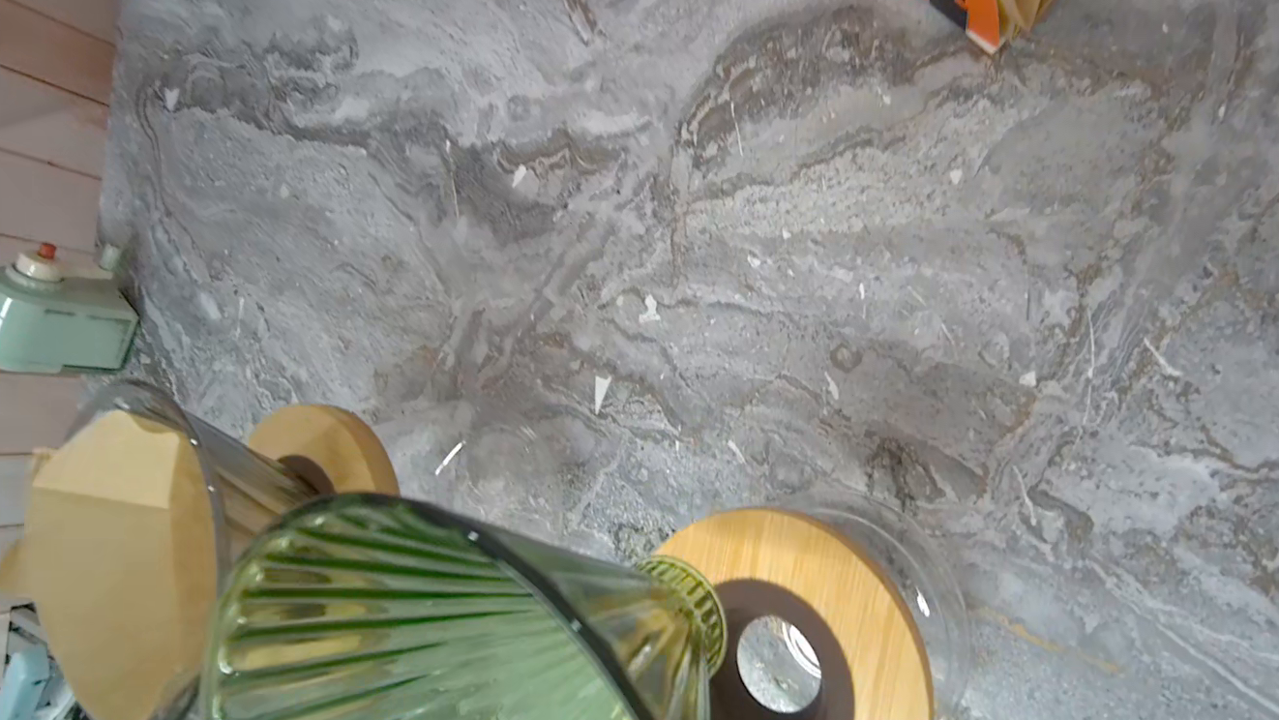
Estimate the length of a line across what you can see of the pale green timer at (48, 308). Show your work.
Actual size: about 9.2 cm
Endpoints: (48, 246), (48, 373)
Size in the image = 373 - 246 = 127 px
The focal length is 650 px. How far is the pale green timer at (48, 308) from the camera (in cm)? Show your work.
Distance = focal length * actual size / size in the image = 650 * 9.2 / 127 = 47.1 cm
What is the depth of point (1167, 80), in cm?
24.7
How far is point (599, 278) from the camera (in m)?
0.352
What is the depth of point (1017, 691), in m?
0.260
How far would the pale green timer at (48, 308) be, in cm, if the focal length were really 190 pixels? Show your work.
Distance = focal length * actual size / size in the image = 190 * 9.2 / 127 = 13.8 cm
